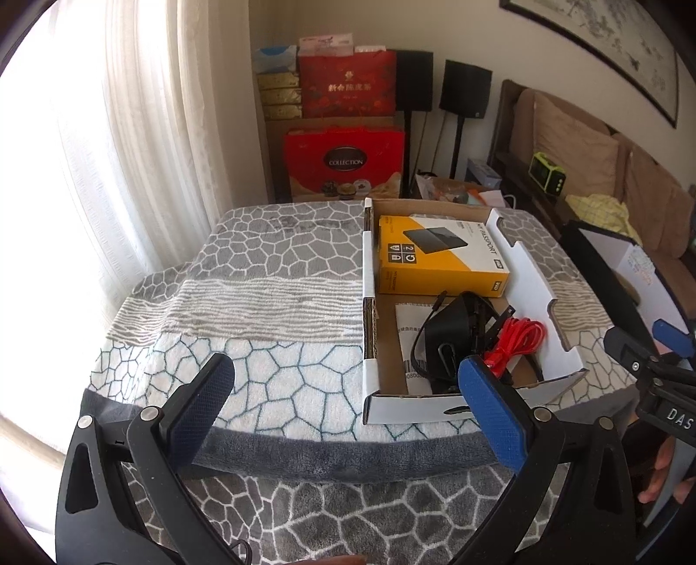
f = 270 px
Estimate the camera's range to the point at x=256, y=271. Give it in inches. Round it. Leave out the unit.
13
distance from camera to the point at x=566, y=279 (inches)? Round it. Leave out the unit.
12
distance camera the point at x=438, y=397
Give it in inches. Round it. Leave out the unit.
6
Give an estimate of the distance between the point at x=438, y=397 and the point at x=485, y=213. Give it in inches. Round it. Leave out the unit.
11
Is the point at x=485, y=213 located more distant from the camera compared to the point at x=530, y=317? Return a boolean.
true
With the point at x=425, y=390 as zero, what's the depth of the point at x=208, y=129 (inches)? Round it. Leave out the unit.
6
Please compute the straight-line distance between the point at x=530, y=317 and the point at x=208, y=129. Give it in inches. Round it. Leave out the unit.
20
